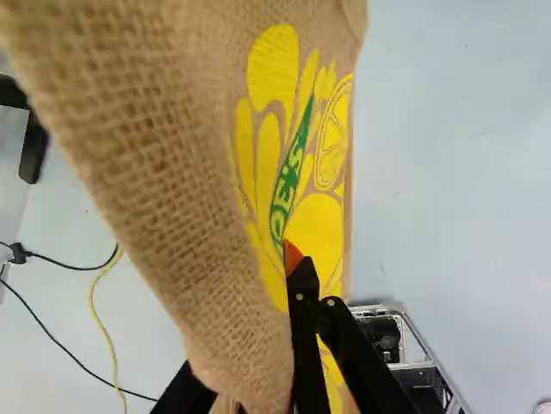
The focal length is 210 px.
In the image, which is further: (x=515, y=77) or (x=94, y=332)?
(x=94, y=332)

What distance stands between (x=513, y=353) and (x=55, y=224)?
6.888 ft

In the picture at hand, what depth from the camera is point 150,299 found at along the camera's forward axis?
96.7 centimetres

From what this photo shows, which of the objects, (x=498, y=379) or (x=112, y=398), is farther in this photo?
(x=112, y=398)

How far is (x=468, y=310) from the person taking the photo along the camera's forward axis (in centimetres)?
79.6

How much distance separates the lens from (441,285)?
0.787 meters

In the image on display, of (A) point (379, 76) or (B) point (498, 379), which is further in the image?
(B) point (498, 379)

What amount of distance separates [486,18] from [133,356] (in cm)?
201.2

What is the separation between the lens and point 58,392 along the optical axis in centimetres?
123.8

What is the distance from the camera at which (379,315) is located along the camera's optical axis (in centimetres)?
76.8

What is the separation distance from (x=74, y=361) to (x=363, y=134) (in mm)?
1920

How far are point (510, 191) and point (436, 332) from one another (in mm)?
595

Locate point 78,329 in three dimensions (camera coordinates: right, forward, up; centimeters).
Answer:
(-111.0, 107.8, -60.8)

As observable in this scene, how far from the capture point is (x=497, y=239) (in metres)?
0.724

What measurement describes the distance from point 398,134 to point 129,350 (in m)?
1.596

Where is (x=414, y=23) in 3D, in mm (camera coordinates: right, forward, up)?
(398, 609, 588)

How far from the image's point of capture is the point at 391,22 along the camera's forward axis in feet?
2.022

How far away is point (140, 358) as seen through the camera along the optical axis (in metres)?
1.073

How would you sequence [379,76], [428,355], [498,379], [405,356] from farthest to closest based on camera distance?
[498,379]
[405,356]
[379,76]
[428,355]

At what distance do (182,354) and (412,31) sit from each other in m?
1.610

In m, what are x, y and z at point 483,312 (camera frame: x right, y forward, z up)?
(0.780, 0.790, -0.376)

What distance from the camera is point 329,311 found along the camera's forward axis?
121 mm

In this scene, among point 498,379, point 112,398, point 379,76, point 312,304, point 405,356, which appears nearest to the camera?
point 312,304
